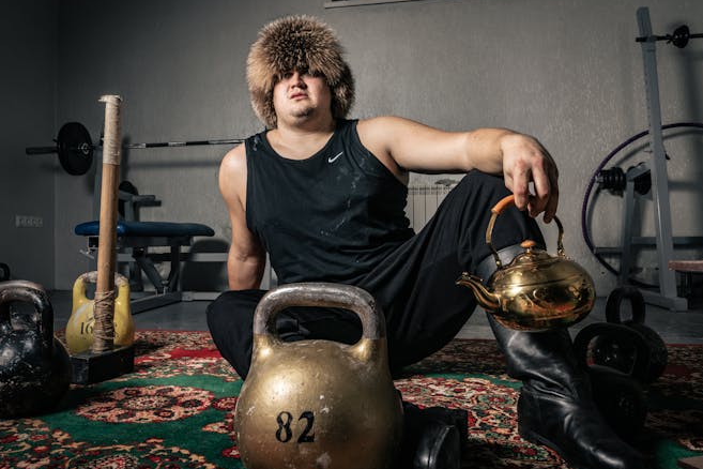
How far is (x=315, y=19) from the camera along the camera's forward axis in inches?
65.1

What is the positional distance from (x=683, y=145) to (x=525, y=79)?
135 centimetres

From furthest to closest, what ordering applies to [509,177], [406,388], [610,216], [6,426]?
[610,216] → [406,388] → [6,426] → [509,177]

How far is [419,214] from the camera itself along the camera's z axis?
4307 millimetres

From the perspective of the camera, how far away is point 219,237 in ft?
15.6

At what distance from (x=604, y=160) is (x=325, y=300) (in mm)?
4091

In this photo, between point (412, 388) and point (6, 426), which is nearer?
point (6, 426)

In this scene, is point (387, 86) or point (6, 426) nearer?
point (6, 426)

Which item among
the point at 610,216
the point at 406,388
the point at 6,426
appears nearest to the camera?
the point at 6,426

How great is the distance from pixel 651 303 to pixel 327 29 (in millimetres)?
3202

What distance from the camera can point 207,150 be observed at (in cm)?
480

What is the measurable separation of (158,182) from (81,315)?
328 cm

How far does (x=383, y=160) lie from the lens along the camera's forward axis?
4.69 ft

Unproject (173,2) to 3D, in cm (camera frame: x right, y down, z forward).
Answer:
(-173, -225, 493)

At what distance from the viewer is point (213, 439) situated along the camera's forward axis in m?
1.12

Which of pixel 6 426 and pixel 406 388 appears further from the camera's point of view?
pixel 406 388

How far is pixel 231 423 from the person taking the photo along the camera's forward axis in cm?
122

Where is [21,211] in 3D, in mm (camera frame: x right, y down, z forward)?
(-2962, -207, 4489)

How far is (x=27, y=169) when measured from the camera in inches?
180

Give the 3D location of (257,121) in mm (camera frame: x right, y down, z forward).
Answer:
(-877, -1049, 4734)

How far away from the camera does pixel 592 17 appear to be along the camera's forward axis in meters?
4.34

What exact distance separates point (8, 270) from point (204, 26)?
2.78 m

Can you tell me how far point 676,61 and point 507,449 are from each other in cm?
437
